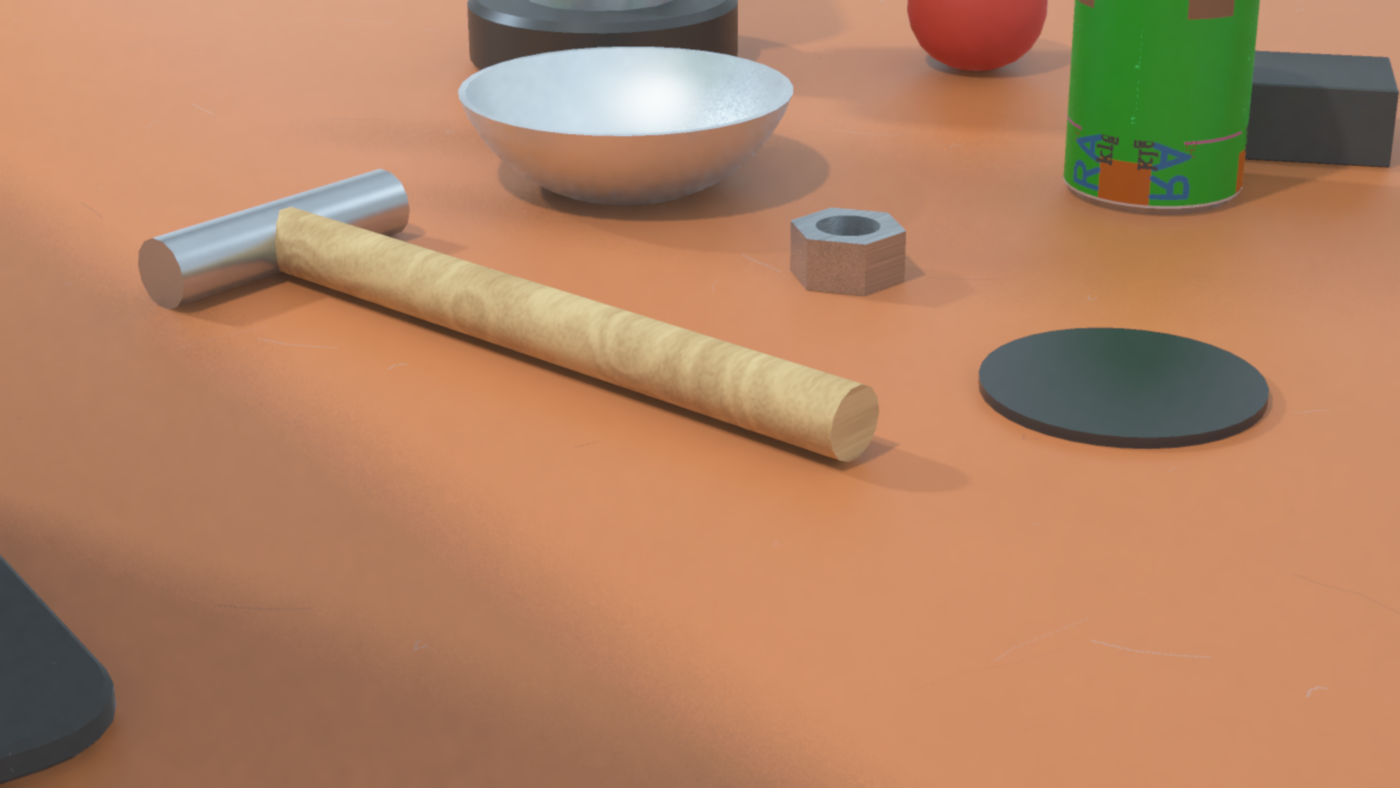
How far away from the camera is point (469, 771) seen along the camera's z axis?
0.536 metres

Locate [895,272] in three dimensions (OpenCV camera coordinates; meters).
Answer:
(0.073, -0.045, 0.842)

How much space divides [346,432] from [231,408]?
0.148ft

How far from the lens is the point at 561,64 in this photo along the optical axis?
100.1cm

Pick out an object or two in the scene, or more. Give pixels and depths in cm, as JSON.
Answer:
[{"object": "coaster", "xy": [1123, 388], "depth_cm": 74.2}, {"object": "bowl", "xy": [626, 107], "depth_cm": 100.4}]

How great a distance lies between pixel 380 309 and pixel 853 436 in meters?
0.212

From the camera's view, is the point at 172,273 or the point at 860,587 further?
the point at 172,273

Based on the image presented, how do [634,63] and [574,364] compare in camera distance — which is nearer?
[574,364]

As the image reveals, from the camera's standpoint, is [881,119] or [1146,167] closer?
[1146,167]

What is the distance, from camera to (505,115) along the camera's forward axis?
0.974 m

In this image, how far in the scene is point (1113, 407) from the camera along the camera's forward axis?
727 millimetres

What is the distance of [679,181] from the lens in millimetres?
909

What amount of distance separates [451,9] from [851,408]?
2.081ft

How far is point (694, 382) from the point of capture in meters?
0.716

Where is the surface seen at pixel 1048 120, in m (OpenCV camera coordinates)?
(0.162, -0.127, 1.048)

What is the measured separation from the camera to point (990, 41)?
109.9cm

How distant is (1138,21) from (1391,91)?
14.6 cm

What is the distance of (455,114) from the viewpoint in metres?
1.059
